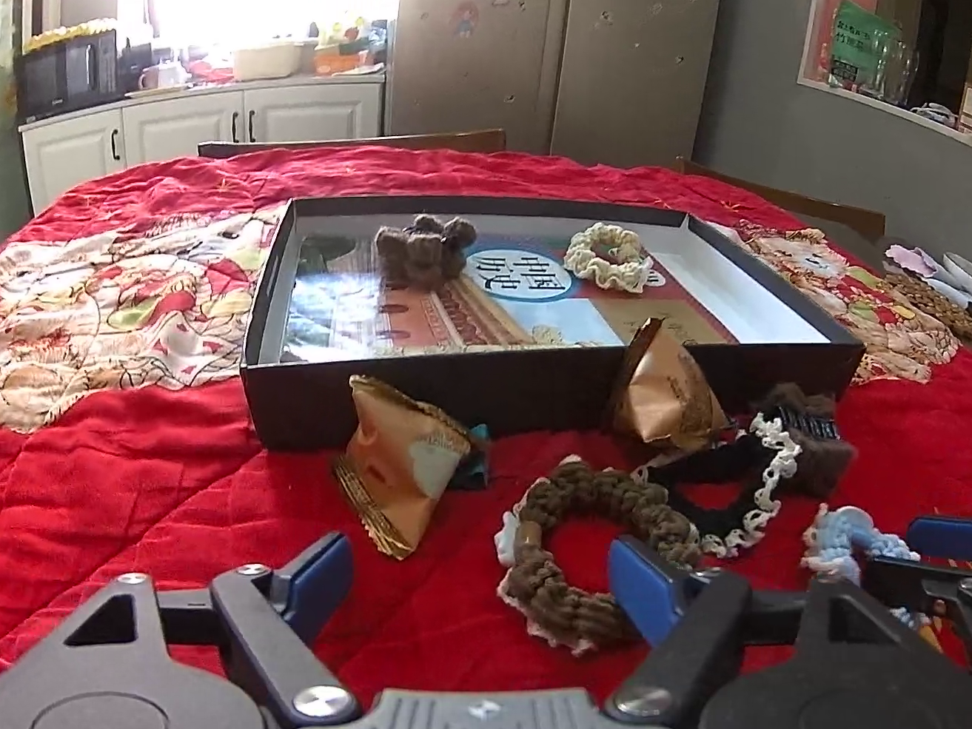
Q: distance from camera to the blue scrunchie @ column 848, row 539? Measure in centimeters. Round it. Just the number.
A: 17
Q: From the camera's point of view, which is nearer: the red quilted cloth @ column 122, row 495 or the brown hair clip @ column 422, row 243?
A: red quilted cloth
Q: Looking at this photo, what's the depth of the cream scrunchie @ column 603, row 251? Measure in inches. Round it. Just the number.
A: 15
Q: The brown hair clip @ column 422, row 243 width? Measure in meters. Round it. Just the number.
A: 0.05
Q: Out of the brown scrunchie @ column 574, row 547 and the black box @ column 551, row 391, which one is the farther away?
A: black box
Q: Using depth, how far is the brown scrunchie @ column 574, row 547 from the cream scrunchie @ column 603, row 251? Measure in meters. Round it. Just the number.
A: 0.25
